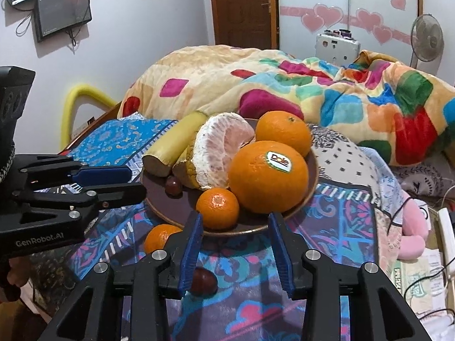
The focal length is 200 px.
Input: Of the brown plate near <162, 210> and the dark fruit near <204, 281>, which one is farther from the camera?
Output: the brown plate
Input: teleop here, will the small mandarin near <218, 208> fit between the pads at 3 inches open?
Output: yes
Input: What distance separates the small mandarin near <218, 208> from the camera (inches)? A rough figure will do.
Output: 6 inches
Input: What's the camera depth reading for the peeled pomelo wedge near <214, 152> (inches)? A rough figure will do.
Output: 7 inches
